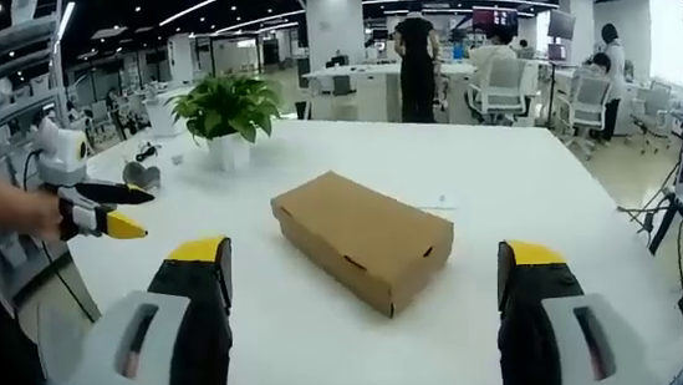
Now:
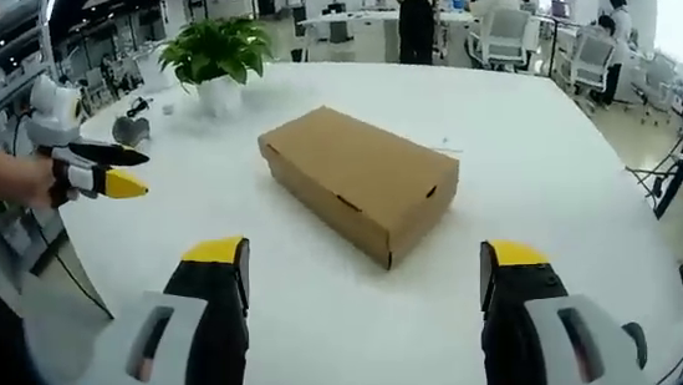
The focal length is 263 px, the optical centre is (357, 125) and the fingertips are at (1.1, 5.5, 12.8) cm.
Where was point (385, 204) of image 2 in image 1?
[388, 262]
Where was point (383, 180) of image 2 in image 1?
[386, 242]
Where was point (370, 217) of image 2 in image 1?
[373, 274]
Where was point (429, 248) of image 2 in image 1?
[429, 299]
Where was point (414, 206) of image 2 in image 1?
[413, 263]
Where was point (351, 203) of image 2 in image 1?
[357, 262]
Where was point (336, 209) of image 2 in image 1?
[342, 267]
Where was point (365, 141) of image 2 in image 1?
[369, 206]
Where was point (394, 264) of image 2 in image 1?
[396, 314]
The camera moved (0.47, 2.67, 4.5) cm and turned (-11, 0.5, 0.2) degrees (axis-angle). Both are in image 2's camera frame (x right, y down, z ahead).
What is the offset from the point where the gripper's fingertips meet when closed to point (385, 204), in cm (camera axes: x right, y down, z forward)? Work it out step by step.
Same point in image 1: (388, 262)
Lens distortion: too large to triangulate
Depth by eye ≈ 27.7 cm
Right of the camera ≈ 3.1 cm
Down from the camera ≈ 8.6 cm
From the fingertips = (right, down, depth) - fingertips = (3.1, 8.6, 27.7) - (1.1, 5.5, 12.8) = (2.0, 3.1, 14.9) cm
Between the fingers? no
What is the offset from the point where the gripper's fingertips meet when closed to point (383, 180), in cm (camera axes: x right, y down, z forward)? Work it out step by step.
Same point in image 1: (386, 242)
Lens distortion: small
Without the rotation = (386, 242) rotated by (11, -0.5, -0.2) degrees = (382, 185)
Disparity in y = 185 - 180 = 5 px, too small to triangulate
Depth by eye ≈ 31.4 cm
Right of the camera = (x - centre x) * depth / focal length = (383 - 357) * 31.4 / 263 = 3.1 cm
Down from the camera = (y - centre y) * depth / focal length = (180 - 125) * 31.4 / 263 = 6.6 cm
From the fingertips = (right, down, depth) - fingertips = (3.1, 6.6, 31.4) - (1.1, 5.5, 12.8) = (2.0, 1.1, 18.6) cm
Between the fingers? no
